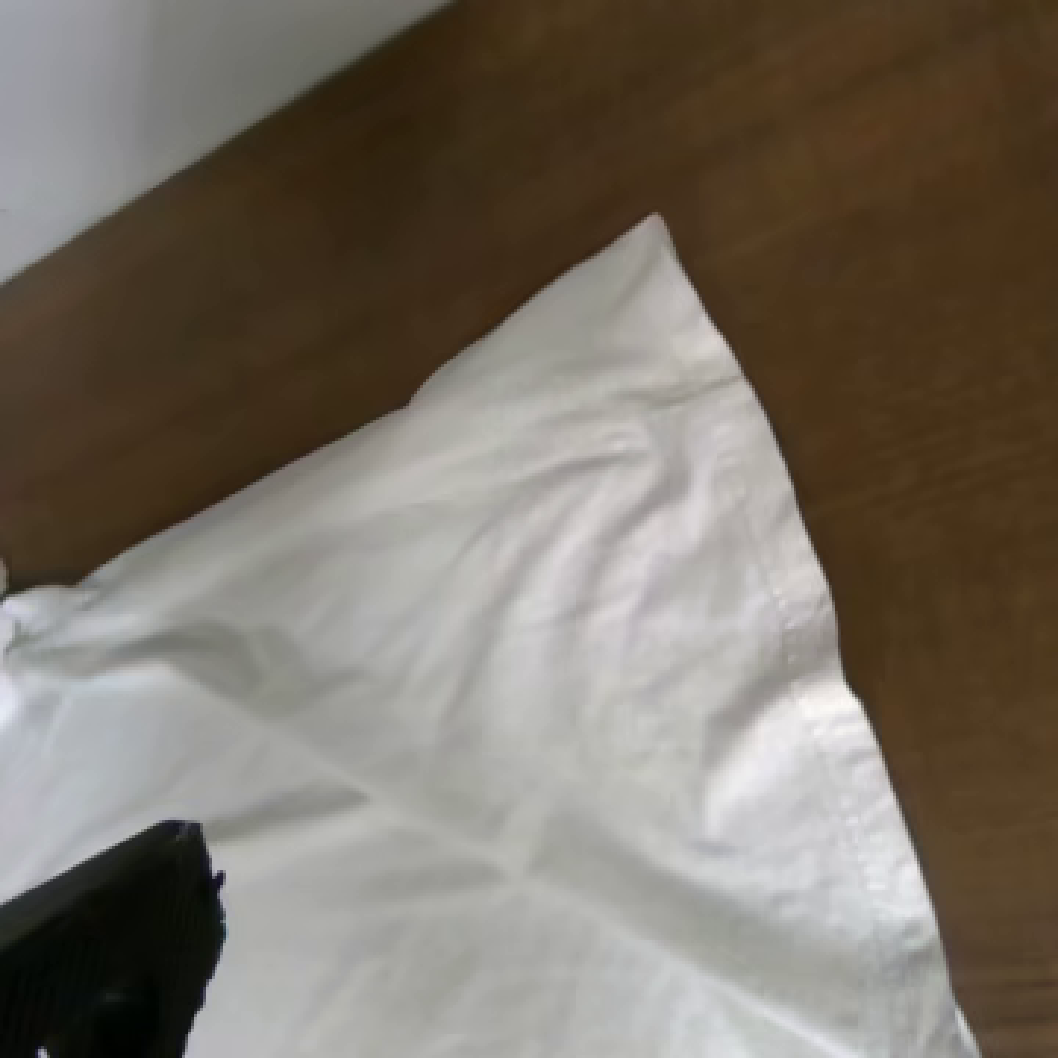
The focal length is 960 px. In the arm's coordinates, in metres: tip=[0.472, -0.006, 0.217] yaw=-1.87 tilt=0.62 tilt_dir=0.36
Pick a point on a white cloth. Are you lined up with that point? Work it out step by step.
White cloth: pixel (456, 665)
Where the gripper would land, going straight down: (951, 668)
Gap right in the picture ~ -0.187 m
Gap up in the picture ~ -0.007 m
Picture right, in the arm's axes = (cos(yaw), sin(yaw)) = (cos(-1.87), sin(-1.87)) = (-0.295, -0.956)
Picture up, in the arm's axes = (-sin(yaw), cos(yaw)) = (0.956, -0.295)
Move = gap right * picture right + gap up * picture up = -0.187 * (-0.295, -0.956) + (-0.007) * (0.956, -0.295) = (0.048, 0.181) m
New position = tip + move = (0.472, -0.006) + (0.048, 0.181) = (0.520, 0.175) m
Length of the move = sqrt(0.048**2 + 0.181**2) = 0.187 m
Lined up (within 0.02 m)? 0.187 >= 0.02, so no
